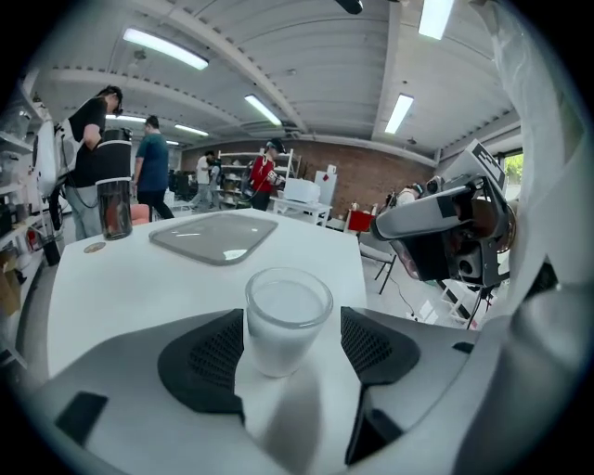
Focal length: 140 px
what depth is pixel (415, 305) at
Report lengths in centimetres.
130 centimetres or so.
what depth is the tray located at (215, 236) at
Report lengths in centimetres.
33 centimetres or so.
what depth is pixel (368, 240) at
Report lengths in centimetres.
140 centimetres or so.
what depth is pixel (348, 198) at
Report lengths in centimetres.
382 centimetres or so.
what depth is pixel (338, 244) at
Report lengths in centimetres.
47 centimetres or so.
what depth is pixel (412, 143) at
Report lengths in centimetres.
202 centimetres or so.
